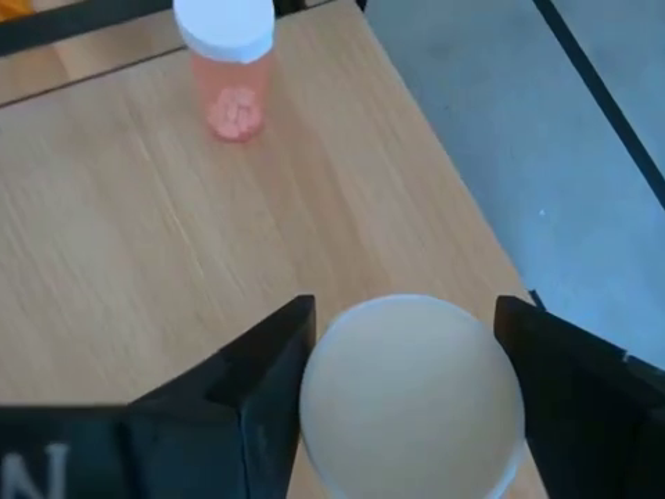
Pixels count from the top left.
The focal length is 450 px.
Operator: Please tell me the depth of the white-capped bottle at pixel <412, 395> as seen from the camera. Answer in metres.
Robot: 0.079
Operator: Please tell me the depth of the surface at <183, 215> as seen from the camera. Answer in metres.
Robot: 0.167
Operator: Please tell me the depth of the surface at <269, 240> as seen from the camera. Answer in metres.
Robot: 0.169
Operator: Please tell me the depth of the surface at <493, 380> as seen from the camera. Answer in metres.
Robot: 0.080
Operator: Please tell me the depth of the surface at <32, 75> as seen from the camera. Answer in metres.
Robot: 0.167
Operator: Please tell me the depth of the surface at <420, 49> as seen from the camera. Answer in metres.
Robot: 1.332
